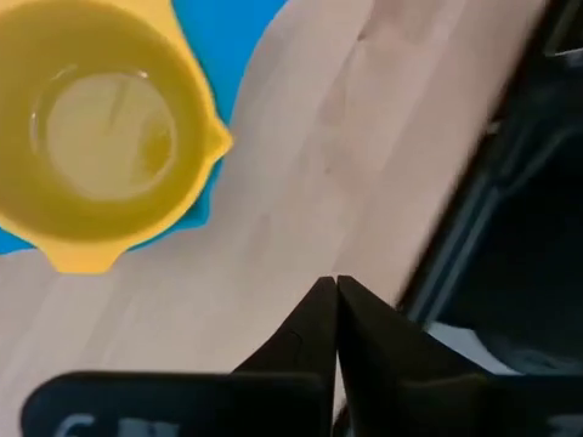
<question>I'm wondering how far point x=349, y=301 is from point x=493, y=131. In mm, please.</question>
<answer>202 millimeters.</answer>
<question>Quick one: point x=436, y=216 or point x=349, y=301, which is farther out from the camera?</question>
<answer>Point x=436, y=216.</answer>
<question>Which lies at the greater depth: point x=384, y=315 or point x=493, y=131?</question>
<answer>Point x=493, y=131.</answer>
<question>Tell me: point x=469, y=260 or point x=290, y=28, which is nearer the camera?</question>
<answer>Point x=290, y=28.</answer>
<question>Along the viewing direction, how far away is point x=490, y=143? In mm, please.</question>
<answer>238 millimeters.</answer>
